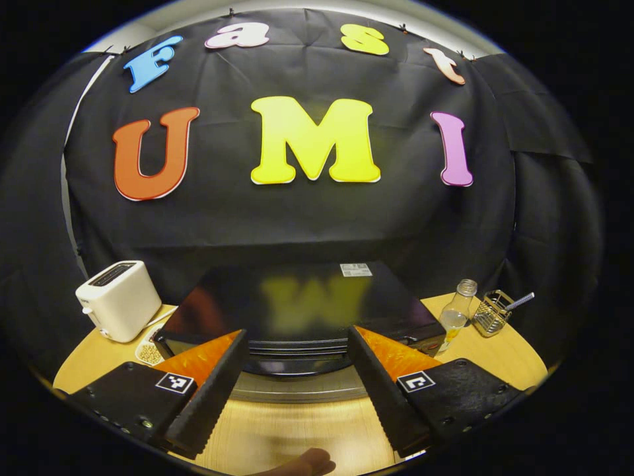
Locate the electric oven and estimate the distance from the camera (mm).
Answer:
(302,311), 216 mm

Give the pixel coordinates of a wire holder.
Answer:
[491, 313]

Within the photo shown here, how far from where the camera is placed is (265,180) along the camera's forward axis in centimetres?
45.6

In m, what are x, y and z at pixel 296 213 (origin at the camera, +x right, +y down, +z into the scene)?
(-0.048, -0.064, 0.484)

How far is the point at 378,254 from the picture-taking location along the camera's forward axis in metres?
0.543

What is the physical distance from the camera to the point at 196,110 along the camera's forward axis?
382 mm

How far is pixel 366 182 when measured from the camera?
493mm

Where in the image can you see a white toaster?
(119,301)

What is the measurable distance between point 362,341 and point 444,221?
0.577 m

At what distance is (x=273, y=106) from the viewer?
0.419m

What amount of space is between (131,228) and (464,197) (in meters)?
0.999

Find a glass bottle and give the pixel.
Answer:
(456, 309)

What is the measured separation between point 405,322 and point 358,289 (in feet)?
0.283

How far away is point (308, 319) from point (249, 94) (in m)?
0.571

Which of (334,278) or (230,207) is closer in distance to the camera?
(334,278)

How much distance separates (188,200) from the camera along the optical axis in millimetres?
435

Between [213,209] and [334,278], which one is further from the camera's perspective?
[213,209]

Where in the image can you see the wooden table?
(276, 436)

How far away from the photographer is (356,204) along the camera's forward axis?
19.72 inches

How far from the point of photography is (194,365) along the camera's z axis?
2.99 inches

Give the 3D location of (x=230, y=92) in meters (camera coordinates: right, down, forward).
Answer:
(-0.211, -0.431, 0.388)

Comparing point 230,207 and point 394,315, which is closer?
point 394,315
